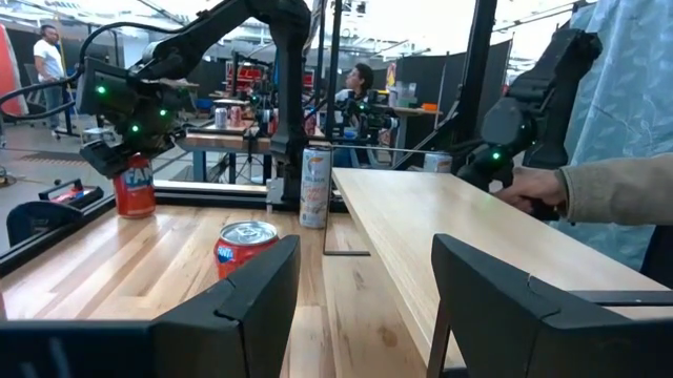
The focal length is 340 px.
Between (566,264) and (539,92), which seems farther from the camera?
(539,92)

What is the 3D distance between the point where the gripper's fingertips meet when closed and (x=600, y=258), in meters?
0.258

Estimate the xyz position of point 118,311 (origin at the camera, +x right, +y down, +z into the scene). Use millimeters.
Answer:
(-253, 137, 387)

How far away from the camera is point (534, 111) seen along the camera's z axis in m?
0.491

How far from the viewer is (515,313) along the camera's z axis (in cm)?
6.5

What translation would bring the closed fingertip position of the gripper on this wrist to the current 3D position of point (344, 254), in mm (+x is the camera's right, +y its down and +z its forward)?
(-1, 86, 462)

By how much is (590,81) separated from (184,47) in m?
2.319

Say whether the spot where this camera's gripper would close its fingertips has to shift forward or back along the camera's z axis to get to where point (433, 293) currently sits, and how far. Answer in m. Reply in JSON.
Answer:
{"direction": "forward", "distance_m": 0.094}

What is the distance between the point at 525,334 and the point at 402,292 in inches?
5.59

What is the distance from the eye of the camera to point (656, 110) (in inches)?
66.12

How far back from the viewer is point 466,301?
0.084m

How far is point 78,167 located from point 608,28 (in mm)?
4980

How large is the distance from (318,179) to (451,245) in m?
0.550

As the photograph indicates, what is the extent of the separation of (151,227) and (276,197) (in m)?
0.249

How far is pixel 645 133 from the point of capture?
5.627ft

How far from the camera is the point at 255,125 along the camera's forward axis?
72.39 inches

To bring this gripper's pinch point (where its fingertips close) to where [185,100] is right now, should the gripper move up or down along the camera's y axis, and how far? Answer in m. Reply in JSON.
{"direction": "up", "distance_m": 0.166}

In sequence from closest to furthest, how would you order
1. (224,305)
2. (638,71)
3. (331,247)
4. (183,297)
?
(224,305), (183,297), (331,247), (638,71)

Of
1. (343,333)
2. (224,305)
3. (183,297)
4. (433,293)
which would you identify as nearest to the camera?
(224,305)

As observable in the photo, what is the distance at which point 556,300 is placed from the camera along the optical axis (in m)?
0.063

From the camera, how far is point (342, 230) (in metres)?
0.669

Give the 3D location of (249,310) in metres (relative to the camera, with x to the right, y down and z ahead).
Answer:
(-0.016, 0.022, 0.062)

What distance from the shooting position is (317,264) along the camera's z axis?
536mm

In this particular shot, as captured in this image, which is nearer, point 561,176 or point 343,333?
point 343,333

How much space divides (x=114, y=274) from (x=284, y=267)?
482mm

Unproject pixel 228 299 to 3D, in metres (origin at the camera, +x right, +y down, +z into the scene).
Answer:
(-0.021, 0.021, 0.065)
